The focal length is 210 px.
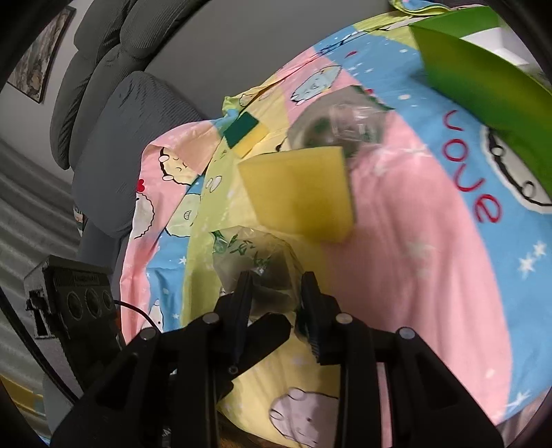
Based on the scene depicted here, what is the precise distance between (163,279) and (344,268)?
31.8 cm

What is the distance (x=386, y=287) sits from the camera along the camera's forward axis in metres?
0.12

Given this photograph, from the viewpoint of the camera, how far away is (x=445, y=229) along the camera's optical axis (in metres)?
0.10

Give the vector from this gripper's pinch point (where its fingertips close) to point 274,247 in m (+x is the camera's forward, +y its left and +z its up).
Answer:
(0.003, 0.003, 0.022)

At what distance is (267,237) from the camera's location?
0.14m

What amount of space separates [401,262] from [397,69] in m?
0.24

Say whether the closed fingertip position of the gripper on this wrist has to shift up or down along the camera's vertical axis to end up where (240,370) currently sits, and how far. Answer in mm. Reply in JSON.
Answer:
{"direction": "down", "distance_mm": 29}

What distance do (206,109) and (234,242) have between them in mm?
547

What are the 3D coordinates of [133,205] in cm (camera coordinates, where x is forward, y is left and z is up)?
(55.2, 45.3, 6.1)

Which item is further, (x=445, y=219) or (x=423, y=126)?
(x=423, y=126)

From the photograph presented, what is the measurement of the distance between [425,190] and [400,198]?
0.02 metres

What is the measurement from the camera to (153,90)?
1.236 ft

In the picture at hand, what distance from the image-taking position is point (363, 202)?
15.5cm

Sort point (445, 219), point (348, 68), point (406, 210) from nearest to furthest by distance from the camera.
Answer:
point (445, 219)
point (406, 210)
point (348, 68)

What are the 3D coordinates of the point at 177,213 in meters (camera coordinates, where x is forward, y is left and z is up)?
(0.416, 0.213, 0.023)

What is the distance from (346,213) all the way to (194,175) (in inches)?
15.97

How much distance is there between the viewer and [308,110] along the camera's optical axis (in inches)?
6.28

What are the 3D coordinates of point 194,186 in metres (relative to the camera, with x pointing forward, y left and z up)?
(0.453, 0.189, 0.086)

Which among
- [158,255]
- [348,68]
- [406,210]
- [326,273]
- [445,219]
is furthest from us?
[158,255]

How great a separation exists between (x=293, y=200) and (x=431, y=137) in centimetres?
13.0

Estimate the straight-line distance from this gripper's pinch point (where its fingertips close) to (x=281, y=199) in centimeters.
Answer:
6.3

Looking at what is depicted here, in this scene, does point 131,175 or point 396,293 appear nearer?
point 396,293

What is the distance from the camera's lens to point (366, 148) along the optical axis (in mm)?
146

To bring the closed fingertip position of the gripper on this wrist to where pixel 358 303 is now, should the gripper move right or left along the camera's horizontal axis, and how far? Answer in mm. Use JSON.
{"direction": "right", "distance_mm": 53}

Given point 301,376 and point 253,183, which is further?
point 253,183

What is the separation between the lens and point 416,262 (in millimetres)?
111

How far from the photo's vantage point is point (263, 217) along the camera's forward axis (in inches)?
7.38
